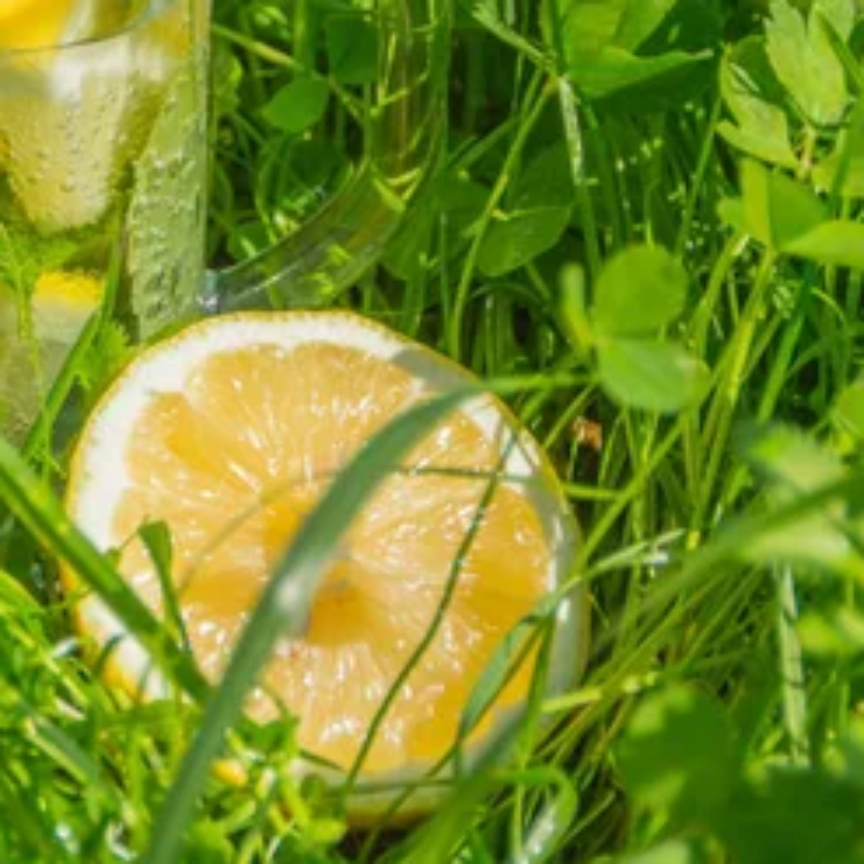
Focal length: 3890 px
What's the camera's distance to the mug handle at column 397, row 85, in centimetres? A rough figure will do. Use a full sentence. The camera sees the mug handle at column 397, row 85 at a depth of 52 centimetres.
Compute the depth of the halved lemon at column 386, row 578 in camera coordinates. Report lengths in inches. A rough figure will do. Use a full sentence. Seen from the camera, the halved lemon at column 386, row 578 lies at a depth of 19 inches.
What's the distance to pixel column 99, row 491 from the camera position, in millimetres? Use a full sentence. The range from the camera to pixel column 99, row 491 is 483 millimetres.
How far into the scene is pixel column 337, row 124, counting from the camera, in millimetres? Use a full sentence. Seen from the camera, pixel column 337, row 124 lies at a depth of 552 millimetres.
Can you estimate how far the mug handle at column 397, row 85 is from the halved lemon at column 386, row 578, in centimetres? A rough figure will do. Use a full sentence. A string stretched from the halved lemon at column 386, row 578 to the mug handle at column 397, row 85 would measure 7 centimetres.
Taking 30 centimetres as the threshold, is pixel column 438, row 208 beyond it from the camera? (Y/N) Y
